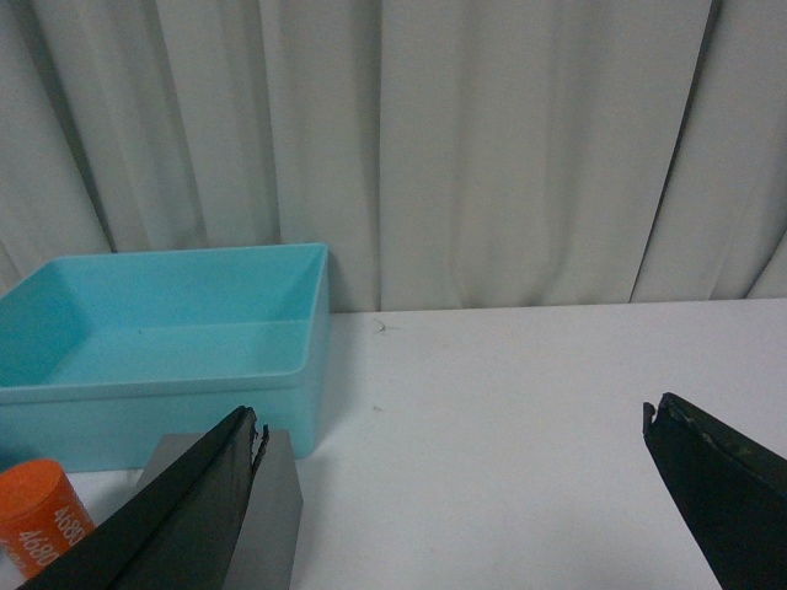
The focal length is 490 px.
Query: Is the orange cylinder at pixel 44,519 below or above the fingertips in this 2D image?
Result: The orange cylinder at pixel 44,519 appears below the fingertips in the 2D image.
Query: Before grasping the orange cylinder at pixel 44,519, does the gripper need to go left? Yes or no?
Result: yes
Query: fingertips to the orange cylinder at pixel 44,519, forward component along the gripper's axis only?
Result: Estimated 11.9 cm.
